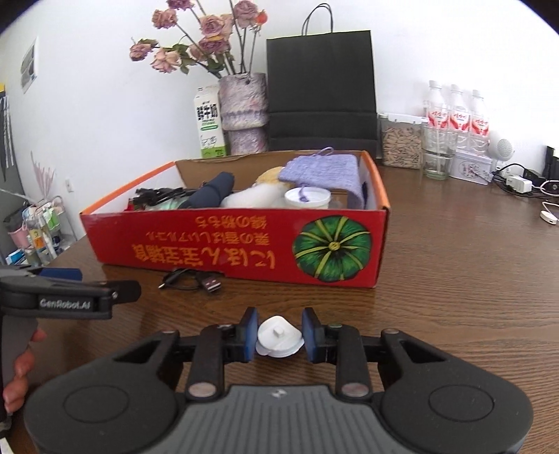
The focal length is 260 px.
The black paper bag at pixel (321, 90) lies at a distance from the red cardboard box at pixel (227, 244) of about 476 millimeters.
The white round lid at pixel (307, 197) has a depth from the camera of 226 millimeters.
The distance between the lens and the point at (470, 130) is 462 millimeters.
